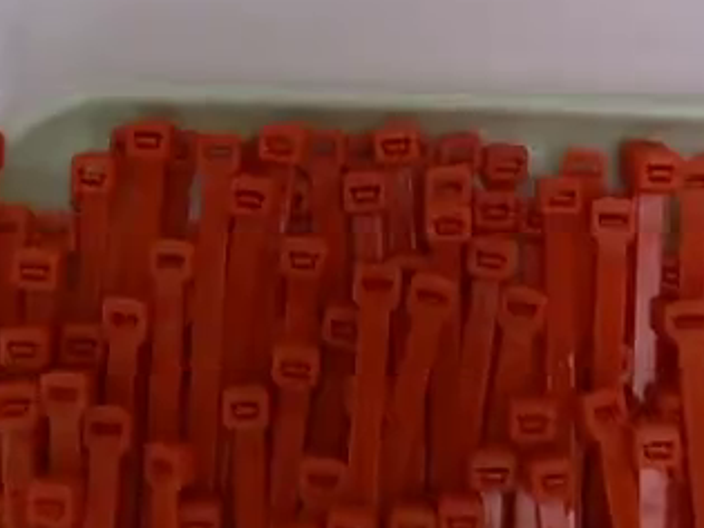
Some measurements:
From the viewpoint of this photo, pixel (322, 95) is 18.3 centimetres away.
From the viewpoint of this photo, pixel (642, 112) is 17.8 centimetres away.
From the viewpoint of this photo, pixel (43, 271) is 17.8 centimetres away.
